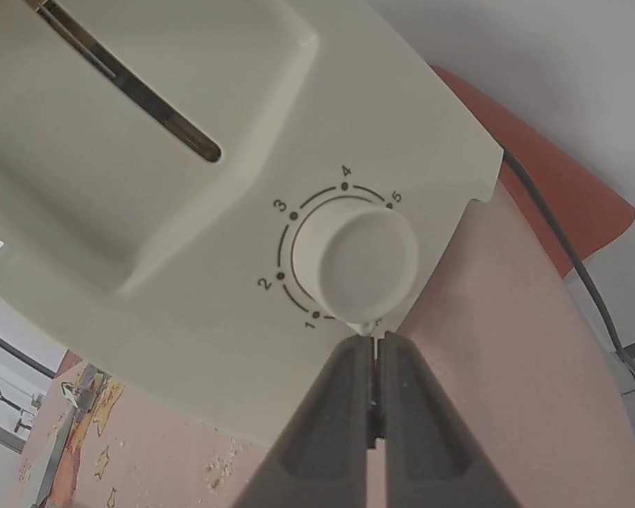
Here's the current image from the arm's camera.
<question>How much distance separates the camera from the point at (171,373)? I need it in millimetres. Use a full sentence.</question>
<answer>The point at (171,373) is at a depth of 93 millimetres.</answer>
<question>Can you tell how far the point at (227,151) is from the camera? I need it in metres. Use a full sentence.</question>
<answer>The point at (227,151) is at a depth of 0.086 metres.</answer>
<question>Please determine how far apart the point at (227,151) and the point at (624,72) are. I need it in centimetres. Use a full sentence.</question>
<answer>The real-world distance between the point at (227,151) and the point at (624,72) is approximately 29.0 centimetres.</answer>
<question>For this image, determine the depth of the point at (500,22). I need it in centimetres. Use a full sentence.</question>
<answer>The camera sees the point at (500,22) at a depth of 18.6 centimetres.</answer>
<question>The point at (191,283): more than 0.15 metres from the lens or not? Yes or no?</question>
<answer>No.</answer>
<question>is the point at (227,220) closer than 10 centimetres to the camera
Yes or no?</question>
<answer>Yes.</answer>
